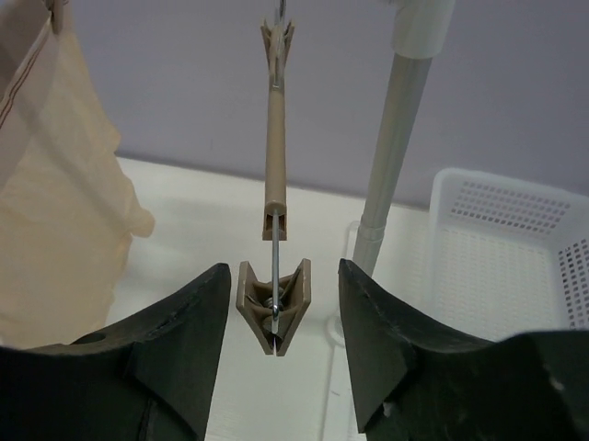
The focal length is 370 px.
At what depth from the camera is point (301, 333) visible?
20.45 inches

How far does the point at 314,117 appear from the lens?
556mm

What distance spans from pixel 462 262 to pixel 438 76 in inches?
11.76

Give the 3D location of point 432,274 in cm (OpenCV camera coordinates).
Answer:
(17.6, 6.6, 47.1)

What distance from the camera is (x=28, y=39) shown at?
0.880ft

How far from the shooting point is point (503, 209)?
593 millimetres

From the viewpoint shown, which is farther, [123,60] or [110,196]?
[123,60]

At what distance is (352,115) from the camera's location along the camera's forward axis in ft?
1.767

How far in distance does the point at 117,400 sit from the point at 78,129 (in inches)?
14.16

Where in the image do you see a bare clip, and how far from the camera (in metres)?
(273, 312), 0.134 metres

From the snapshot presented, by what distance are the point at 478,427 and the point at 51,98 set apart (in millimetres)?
376

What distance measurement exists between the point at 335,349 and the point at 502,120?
0.387 m

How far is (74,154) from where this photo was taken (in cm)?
34.9

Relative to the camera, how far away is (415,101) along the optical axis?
0.204 m

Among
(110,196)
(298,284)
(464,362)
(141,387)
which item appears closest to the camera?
(464,362)

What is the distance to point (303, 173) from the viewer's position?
0.661 m

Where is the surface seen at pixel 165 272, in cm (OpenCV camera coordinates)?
(-20.6, 7.7, 57.1)
